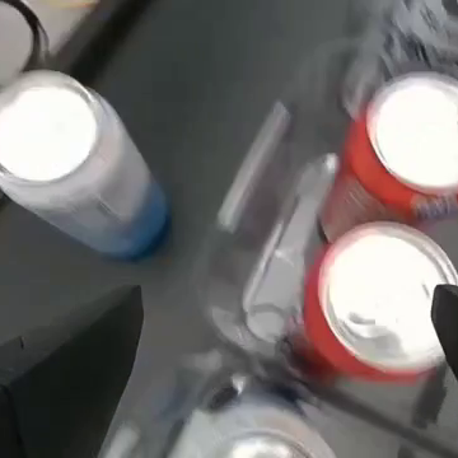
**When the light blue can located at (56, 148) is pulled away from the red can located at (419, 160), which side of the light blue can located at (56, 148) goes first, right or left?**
Left.

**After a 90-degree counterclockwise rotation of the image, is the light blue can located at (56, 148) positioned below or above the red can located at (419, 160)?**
Below.

